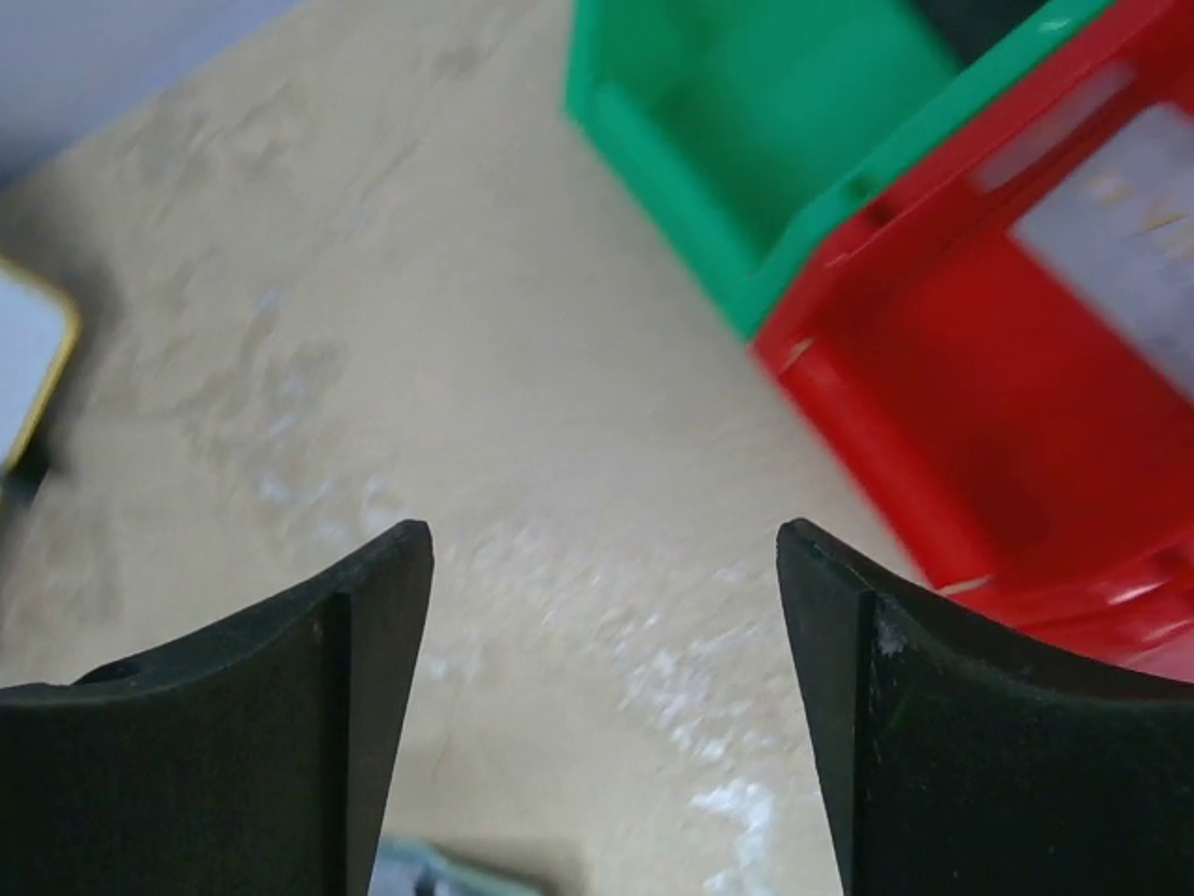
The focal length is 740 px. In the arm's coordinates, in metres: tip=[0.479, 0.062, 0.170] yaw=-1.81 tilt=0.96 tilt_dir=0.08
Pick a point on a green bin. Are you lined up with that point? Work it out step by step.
Green bin: pixel (752, 120)
Where the gripper would land if lowered straight down: (766, 498)
Offset right in the image ≈ -0.003 m
Offset up in the image ≈ 0.147 m
Image right, in the arm's axes = (cos(yaw), sin(yaw)) = (cos(-1.81), sin(-1.81)) = (-0.237, -0.972)
Image up, in the arm's axes = (-sin(yaw), cos(yaw)) = (0.972, -0.237)
Move = offset right × image right + offset up × image up = -0.003 × (-0.237, -0.972) + 0.147 × (0.972, -0.237) = (0.144, -0.032) m
New position = tip + move = (0.479, 0.062) + (0.144, -0.032) = (0.623, 0.030) m
Distance to move = √(0.144² + (-0.032)²) = 0.148 m
Lined up (within 0.02 m)? 0.148 ≥ 0.02, so no
